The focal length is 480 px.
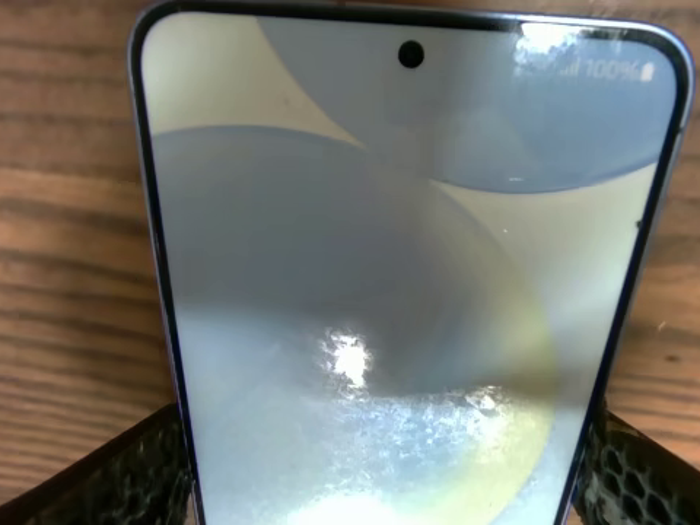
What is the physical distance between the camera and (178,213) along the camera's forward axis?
78mm

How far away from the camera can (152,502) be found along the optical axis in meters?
0.084

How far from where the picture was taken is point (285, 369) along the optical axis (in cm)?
8.8

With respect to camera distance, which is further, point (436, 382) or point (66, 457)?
point (66, 457)

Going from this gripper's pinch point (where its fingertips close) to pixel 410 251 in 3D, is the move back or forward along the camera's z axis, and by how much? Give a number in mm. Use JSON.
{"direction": "back", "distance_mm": 18}

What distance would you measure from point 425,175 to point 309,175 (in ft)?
0.058

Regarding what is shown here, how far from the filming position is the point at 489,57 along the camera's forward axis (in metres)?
0.065

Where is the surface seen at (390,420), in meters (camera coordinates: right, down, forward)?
(0.008, 0.030, 0.090)

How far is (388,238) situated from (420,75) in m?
0.025

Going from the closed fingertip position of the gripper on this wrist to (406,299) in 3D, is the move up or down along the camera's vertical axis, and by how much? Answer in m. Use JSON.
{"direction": "up", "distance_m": 0.028}

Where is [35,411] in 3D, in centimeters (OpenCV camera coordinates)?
(-6.4, 3.1, 10.3)

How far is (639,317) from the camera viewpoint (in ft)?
0.268

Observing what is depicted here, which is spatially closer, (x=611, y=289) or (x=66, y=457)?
(x=611, y=289)

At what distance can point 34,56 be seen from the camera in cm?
7.4

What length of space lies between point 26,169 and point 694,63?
0.346ft

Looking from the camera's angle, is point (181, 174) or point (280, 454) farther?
point (280, 454)

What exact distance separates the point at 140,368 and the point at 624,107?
0.096 meters

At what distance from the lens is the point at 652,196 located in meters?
0.071

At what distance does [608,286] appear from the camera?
0.077 m

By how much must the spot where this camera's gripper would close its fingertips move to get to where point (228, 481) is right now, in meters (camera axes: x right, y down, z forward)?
(-0.033, 0.011, 0.004)

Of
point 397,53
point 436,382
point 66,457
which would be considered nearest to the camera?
point 397,53

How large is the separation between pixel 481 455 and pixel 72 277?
0.275 feet

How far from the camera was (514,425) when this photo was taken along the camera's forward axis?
0.291 ft

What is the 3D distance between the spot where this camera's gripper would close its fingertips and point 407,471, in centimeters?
0.9

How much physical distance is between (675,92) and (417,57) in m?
0.038

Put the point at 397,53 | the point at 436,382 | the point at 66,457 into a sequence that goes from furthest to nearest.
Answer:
the point at 66,457 > the point at 436,382 > the point at 397,53

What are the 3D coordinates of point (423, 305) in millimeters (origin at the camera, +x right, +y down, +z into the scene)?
(13, 7, 81)
